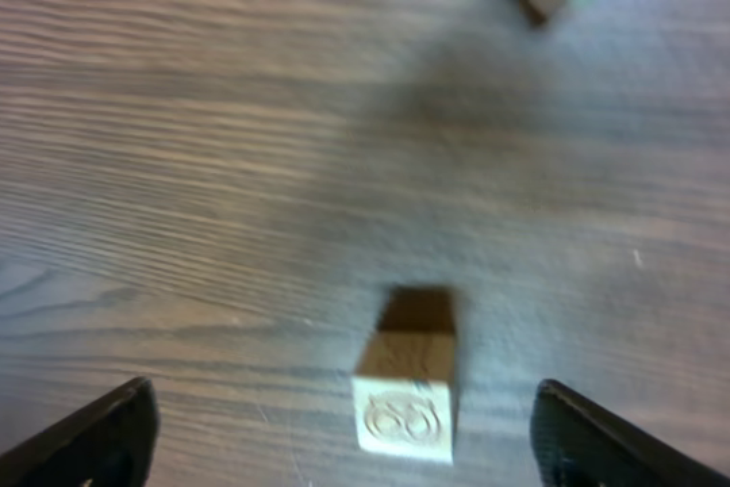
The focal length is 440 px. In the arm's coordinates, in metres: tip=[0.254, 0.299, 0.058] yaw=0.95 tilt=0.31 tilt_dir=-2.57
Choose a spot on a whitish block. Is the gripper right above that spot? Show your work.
Whitish block: pixel (404, 374)
Going straight down, the gripper lands at: (395, 285)
Offset right in the image ≈ 0.009 m
Offset up in the image ≈ -0.017 m
Image right, in the arm's axes = (cos(yaw), sin(yaw)) = (cos(0.95), sin(0.95)) = (0.582, 0.813)
Image up, in the arm's axes = (-sin(yaw), cos(yaw)) = (-0.813, 0.582)
Move = offset right × image right + offset up × image up = 0.009 × (0.582, 0.813) + (-0.017) × (-0.813, 0.582) = (0.019, -0.003) m
Goal = tip + move = (0.254, 0.299) + (0.019, -0.003) = (0.273, 0.296) m
Length of the move = √(0.019² + (-0.003)²) = 0.019 m
Lined up (within 0.02 m)? 0.019 < 0.02, so yes
